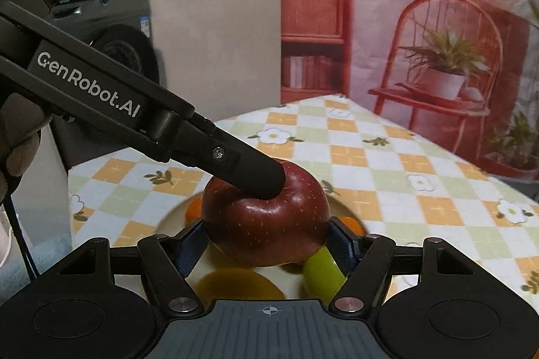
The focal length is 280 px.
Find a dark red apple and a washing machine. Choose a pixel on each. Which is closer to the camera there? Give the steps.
Dark red apple: at (280, 230), depth ≈ 11.4 cm
Washing machine: at (113, 19), depth ≈ 86.2 cm
Depths: 11.4 < 86.2
Closer: dark red apple
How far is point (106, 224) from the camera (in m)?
0.274
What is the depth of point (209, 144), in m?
0.093
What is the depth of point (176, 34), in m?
1.144
